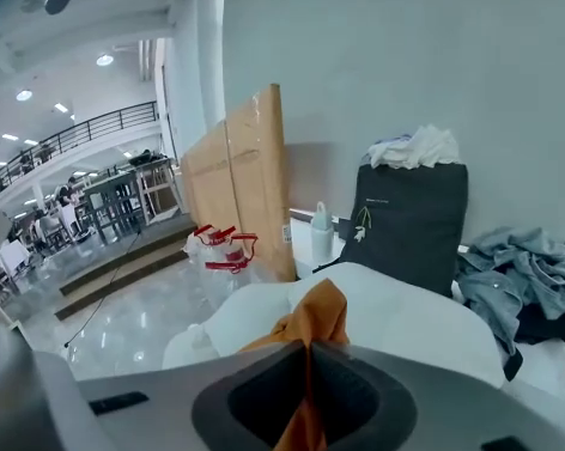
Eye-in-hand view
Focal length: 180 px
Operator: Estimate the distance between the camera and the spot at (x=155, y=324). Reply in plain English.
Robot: Close to 95.7 cm.
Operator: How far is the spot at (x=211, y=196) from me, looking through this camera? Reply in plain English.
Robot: That's 131.0 cm.
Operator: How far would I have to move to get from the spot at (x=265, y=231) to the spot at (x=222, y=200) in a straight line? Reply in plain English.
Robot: Straight line: 50.8 cm.
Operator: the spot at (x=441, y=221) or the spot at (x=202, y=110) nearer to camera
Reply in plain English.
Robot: The spot at (x=441, y=221) is closer to the camera.
